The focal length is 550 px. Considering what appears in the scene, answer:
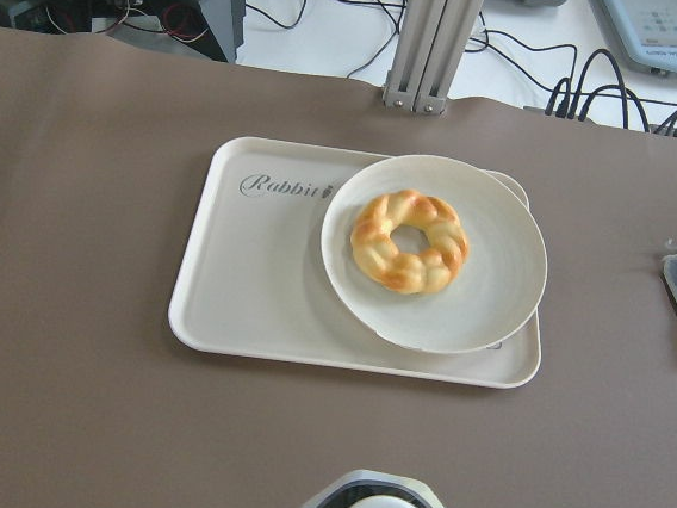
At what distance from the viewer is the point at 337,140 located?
54.3 cm

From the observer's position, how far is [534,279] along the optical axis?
46.6 cm

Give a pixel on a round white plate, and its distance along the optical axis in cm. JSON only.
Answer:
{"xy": [498, 304], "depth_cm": 45.4}

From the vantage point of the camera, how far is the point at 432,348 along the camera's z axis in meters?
0.433

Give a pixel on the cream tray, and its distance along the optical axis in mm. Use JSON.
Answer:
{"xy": [260, 279], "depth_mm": 453}

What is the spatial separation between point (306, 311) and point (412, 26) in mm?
311

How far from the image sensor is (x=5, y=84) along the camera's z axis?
1.794 ft

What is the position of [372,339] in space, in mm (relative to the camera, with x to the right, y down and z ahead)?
(27, 67, 436)

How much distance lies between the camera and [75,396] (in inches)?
15.59

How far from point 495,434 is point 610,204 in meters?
0.262

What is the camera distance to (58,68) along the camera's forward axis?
22.14 inches

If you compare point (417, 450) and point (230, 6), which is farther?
point (230, 6)

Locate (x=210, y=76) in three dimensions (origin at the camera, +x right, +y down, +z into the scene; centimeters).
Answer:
(-13.3, -18.3, 57.4)

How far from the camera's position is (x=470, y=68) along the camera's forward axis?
0.756 metres

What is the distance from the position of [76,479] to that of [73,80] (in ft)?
1.263

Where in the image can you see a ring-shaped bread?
(411, 241)

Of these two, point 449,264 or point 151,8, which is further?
point 151,8

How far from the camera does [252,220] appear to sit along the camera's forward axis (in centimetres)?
48.5

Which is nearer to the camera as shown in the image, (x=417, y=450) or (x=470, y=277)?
(x=417, y=450)

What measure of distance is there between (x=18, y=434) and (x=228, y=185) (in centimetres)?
25.3
